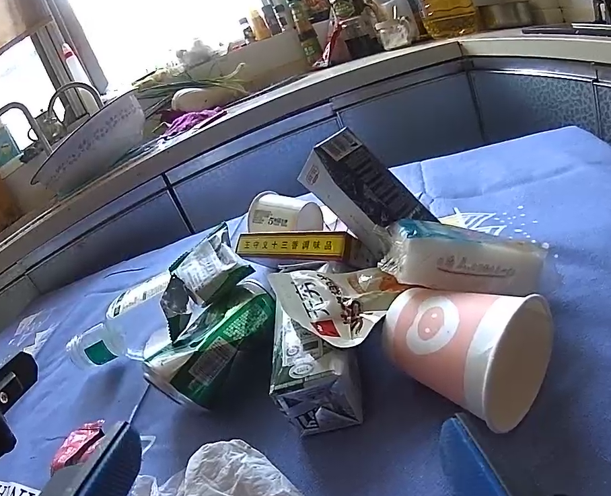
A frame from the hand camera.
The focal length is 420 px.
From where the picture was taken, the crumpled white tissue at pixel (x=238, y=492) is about 19.8 cm away.
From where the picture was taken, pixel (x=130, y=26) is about 121.0 cm away.
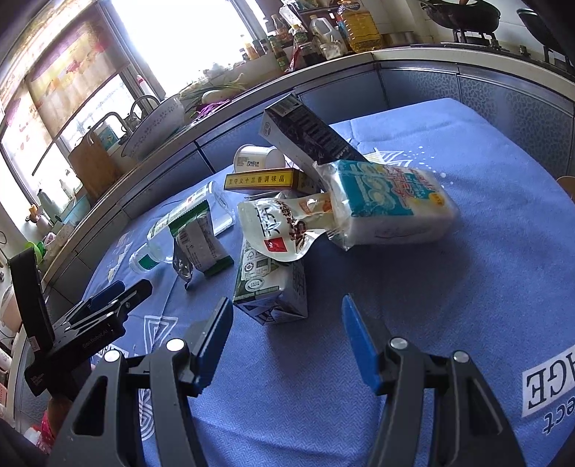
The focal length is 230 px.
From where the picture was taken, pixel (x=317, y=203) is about 20.5 cm away.
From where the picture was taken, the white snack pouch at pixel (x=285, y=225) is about 18.4 cm away.
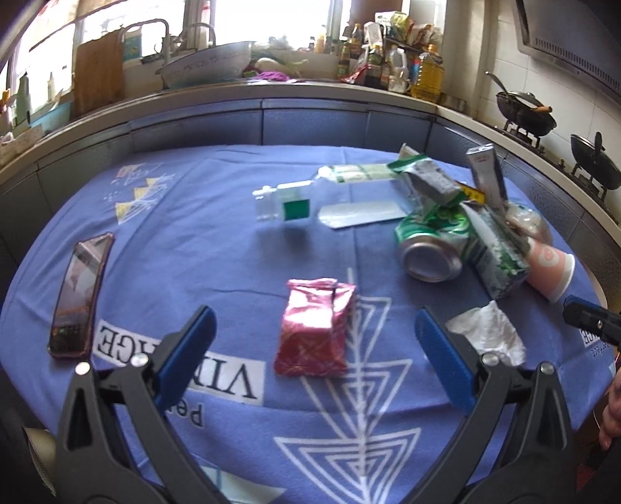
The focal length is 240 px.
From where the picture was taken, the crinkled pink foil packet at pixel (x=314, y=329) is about 15.8 cm away.
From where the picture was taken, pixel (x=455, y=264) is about 18.4 cm away.
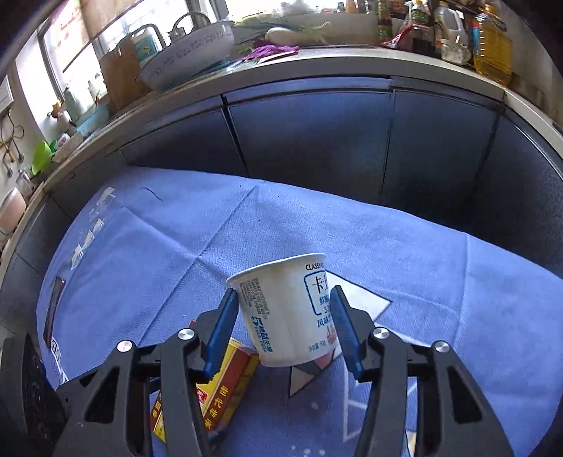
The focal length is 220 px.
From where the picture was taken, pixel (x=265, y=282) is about 11.0 cm away.
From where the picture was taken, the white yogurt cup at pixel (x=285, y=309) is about 10.8 cm away.
